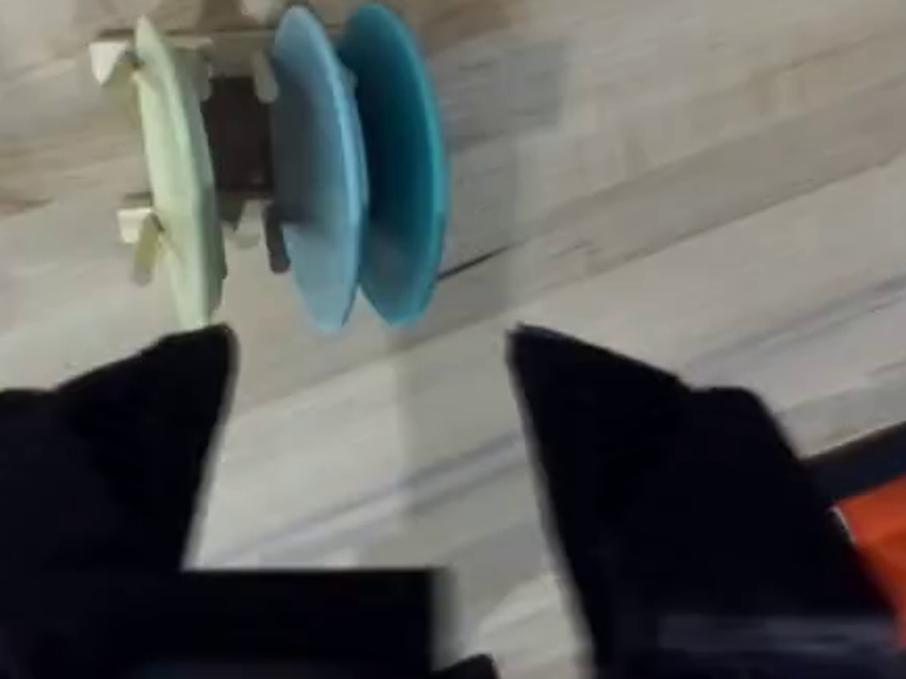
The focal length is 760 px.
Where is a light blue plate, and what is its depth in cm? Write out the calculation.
Location: (319, 159)
Edges: (303, 8), (335, 329)
Apparent size = √((335 - 303)² + (329 - 8)²) = 323 px
Actual size ≈ 10.8 cm
Depth = focal length · actual size / apparent size = 760 · 10.8 / 323 = 25.4 cm
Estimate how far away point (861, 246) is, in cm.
41.5
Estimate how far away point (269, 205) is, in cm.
32.9
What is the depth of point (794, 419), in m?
0.464
